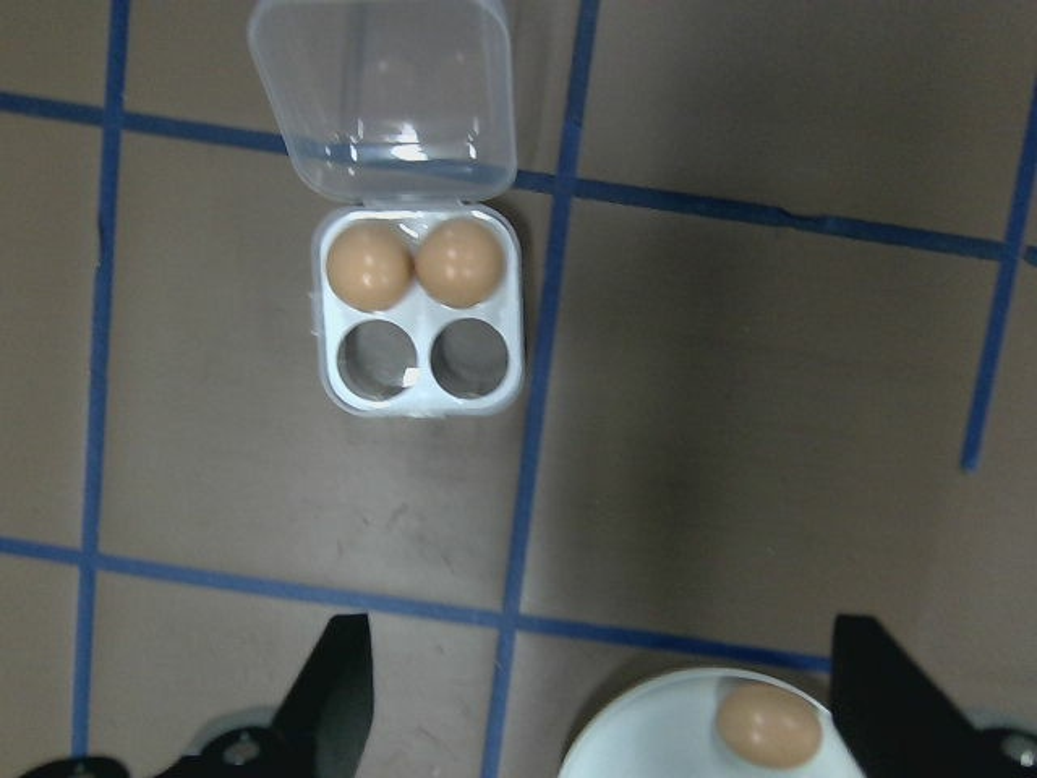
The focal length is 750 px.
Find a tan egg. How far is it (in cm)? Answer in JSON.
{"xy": [368, 266], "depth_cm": 34.3}
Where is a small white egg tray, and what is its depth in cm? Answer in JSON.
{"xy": [423, 316], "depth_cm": 37.5}
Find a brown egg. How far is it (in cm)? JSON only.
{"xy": [768, 725], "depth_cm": 39.1}
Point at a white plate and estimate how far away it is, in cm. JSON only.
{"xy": [657, 733], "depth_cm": 42.7}
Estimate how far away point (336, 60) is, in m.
0.38
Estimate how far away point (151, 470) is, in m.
0.42
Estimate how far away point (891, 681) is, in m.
0.12
